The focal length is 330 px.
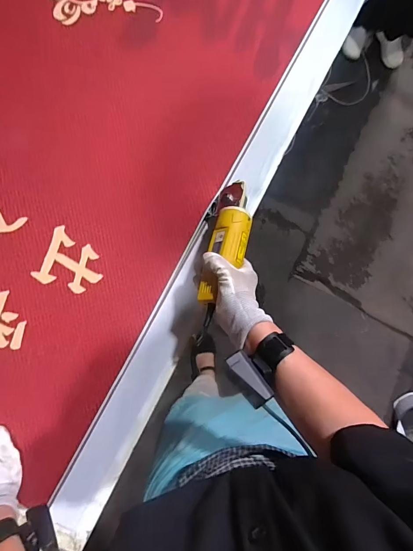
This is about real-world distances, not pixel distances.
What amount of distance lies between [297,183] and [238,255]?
1.03m

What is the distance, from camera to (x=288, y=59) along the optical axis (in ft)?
2.20

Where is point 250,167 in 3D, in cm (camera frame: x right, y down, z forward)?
(8.5, -20.7, 62.9)

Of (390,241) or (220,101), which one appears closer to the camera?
(220,101)

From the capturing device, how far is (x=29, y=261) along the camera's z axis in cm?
58.0

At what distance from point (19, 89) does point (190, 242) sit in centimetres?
44.1

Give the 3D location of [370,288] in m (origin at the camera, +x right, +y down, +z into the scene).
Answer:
(0.738, 0.058, 1.475)

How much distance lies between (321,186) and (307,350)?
0.74 m

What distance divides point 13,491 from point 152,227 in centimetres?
48.6

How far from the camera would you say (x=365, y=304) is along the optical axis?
1.49 meters

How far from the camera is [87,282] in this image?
587mm

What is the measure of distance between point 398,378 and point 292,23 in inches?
56.34

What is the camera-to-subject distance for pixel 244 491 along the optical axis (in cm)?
28.6

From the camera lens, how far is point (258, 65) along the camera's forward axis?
2.137ft

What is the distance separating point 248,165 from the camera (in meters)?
0.63

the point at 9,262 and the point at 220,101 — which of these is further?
the point at 220,101

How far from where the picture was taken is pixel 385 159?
153.4 cm

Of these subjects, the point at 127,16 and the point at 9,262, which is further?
the point at 127,16

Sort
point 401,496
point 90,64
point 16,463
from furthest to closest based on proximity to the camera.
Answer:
point 90,64, point 16,463, point 401,496

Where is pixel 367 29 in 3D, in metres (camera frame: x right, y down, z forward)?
(0.719, -1.100, 1.461)

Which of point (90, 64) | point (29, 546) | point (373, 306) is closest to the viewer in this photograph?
point (29, 546)

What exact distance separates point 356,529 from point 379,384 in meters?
1.46

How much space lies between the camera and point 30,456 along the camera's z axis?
555mm
